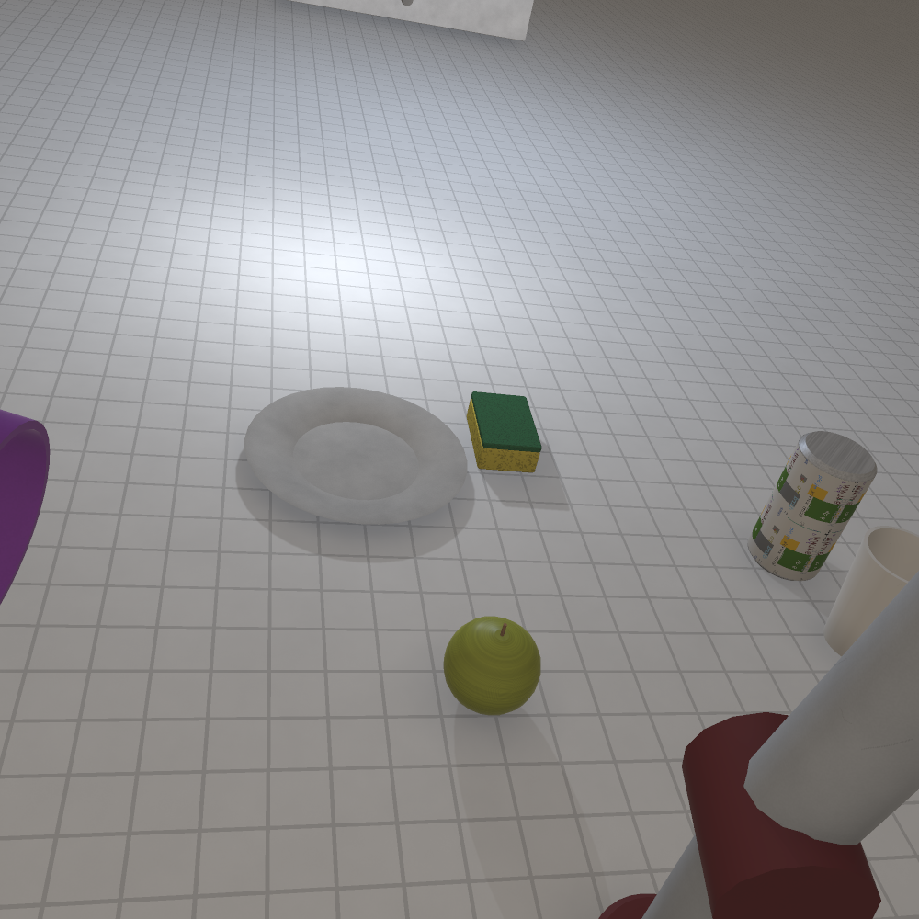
Along the camera's viewing axis, point (817, 432) is 77.7 cm out.
The photo places the plate @ (356, 455) at a depth of 82.4 cm.
The camera sees the cup @ (871, 584) at a depth of 69.6 cm.
The sponge @ (503, 432) appears at a camera distance of 84.9 cm.
